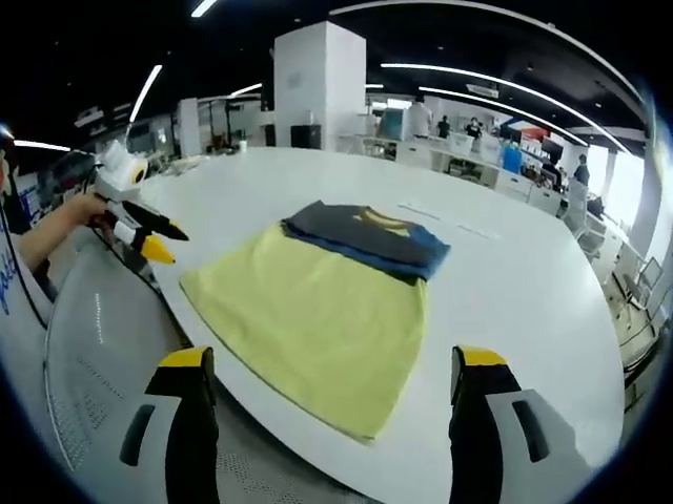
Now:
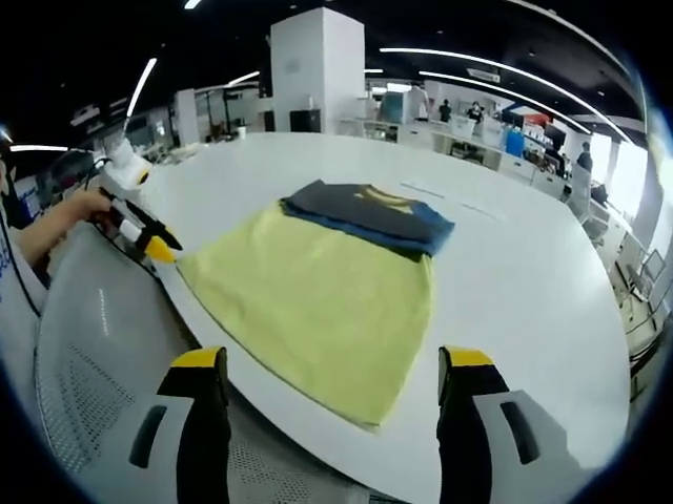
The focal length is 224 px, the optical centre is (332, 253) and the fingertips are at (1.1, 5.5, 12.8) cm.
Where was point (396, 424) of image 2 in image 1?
[391, 438]
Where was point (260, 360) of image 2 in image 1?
[262, 377]
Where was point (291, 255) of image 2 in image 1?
[291, 277]
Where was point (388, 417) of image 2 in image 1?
[383, 430]
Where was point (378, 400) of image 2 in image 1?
[372, 416]
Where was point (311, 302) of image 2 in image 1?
[310, 324]
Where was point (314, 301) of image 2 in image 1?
[313, 323]
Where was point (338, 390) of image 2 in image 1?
[335, 406]
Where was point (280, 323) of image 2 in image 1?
[281, 343]
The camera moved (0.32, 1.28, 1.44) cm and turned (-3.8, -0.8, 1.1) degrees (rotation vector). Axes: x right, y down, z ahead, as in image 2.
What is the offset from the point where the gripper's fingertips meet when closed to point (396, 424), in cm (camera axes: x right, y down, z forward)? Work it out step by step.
Same point in image 1: (391, 438)
Lens distortion: too large to triangulate
Depth by eye ≈ 14.5 cm
Right of the camera ≈ 5.6 cm
Down from the camera ≈ 14.9 cm
From the fingertips = (right, down, depth) − fingertips = (5.6, 14.9, 14.5) − (1.1, 5.5, 12.8) = (4.5, 9.4, 1.7) cm
Between the fingers? no
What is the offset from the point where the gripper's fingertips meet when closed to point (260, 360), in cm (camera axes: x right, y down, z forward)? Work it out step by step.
Same point in image 1: (262, 377)
Lens distortion: too large to triangulate
Depth by eye ≈ 20.0 cm
Right of the camera ≈ -7.3 cm
Down from the camera ≈ 10.9 cm
From the fingertips = (right, down, depth) − fingertips = (-7.3, 10.9, 20.0) − (1.1, 5.5, 12.8) = (-8.4, 5.4, 7.2) cm
Between the fingers? no
